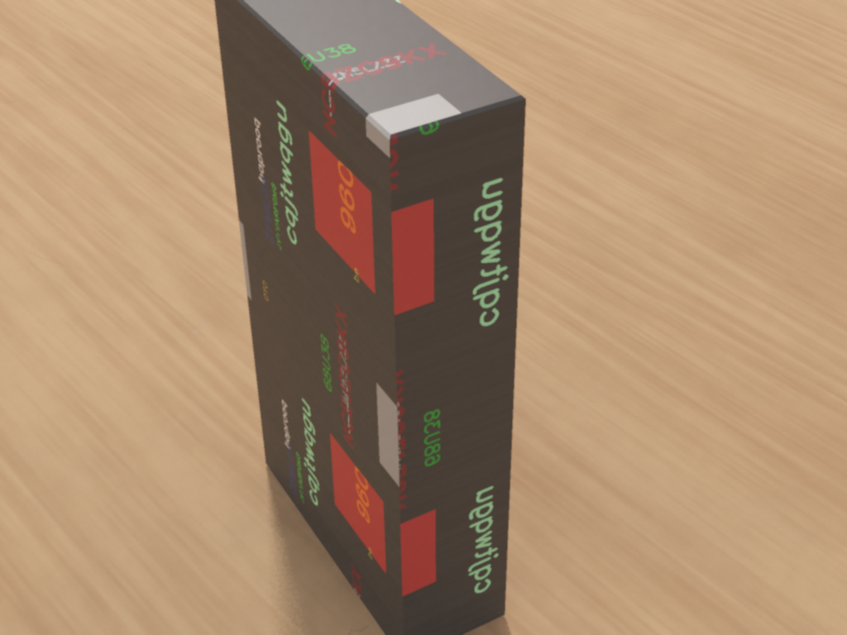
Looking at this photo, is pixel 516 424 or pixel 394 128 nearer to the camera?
pixel 394 128

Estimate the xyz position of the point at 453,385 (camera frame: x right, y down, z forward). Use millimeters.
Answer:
(8, 17, 350)

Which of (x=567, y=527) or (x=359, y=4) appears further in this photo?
(x=567, y=527)

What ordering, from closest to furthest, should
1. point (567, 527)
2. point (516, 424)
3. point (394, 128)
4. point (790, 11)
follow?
point (394, 128), point (567, 527), point (516, 424), point (790, 11)

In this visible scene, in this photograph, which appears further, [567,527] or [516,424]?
[516,424]

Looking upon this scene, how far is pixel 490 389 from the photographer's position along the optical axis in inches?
14.10

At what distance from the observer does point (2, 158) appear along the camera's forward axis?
632 mm

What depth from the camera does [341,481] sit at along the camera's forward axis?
40.4 cm

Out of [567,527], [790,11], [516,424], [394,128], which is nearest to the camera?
[394,128]

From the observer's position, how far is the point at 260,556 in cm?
44.0

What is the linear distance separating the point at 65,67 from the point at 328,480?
37.0 centimetres

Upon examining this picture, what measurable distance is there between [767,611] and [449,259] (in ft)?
0.56

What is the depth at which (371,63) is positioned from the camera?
322 mm

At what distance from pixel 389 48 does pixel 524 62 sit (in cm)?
38.3

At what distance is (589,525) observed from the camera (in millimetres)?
449

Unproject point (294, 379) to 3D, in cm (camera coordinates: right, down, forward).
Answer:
(-3.8, 1.8, 41.1)

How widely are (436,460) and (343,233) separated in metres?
0.07

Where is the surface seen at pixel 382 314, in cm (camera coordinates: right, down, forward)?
(-1.0, -0.1, 33.2)

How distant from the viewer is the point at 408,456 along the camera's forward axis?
0.36 m

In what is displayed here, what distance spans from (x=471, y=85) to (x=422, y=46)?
0.02 metres

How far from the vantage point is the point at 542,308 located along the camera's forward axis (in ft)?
1.77

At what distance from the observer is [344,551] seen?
1.388 ft

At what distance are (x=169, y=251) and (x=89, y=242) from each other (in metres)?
0.04
